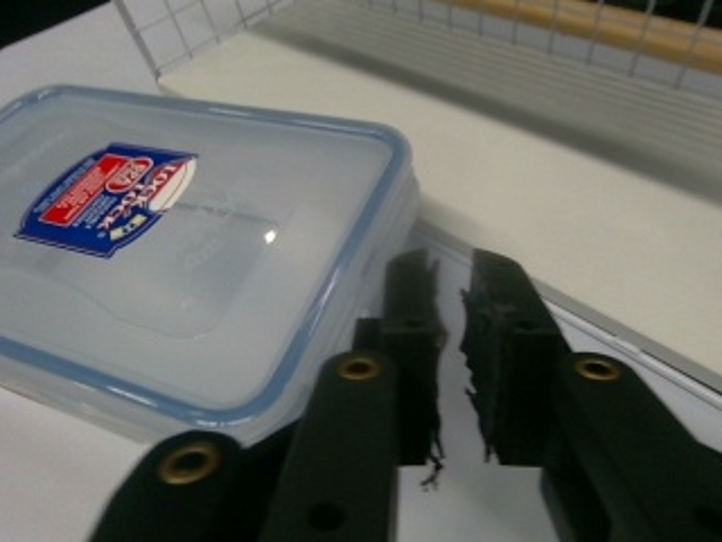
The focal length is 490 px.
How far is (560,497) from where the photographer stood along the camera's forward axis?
7.0 centimetres

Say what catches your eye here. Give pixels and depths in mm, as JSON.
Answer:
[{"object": "blue-rimmed lid", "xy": [147, 235], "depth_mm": 159}]

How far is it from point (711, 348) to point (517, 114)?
6.01 inches

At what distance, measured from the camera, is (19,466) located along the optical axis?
0.642ft

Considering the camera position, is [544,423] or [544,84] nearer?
[544,423]

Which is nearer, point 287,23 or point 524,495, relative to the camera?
point 524,495

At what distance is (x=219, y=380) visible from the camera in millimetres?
126

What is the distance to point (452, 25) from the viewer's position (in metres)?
0.329

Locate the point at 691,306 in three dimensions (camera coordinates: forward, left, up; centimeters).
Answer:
(17.3, -12.3, -1.3)

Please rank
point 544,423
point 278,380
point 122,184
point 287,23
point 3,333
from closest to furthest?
1. point 544,423
2. point 278,380
3. point 3,333
4. point 122,184
5. point 287,23

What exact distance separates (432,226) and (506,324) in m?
0.147

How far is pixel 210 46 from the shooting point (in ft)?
1.194

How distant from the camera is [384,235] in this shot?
16.1 cm

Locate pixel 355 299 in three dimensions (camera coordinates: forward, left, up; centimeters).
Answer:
(15.0, 0.1, -0.9)

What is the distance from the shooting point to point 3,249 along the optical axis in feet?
0.553

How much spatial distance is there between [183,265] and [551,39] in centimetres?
26.9

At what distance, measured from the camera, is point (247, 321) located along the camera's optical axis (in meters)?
0.136

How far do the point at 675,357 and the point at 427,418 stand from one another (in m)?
0.133
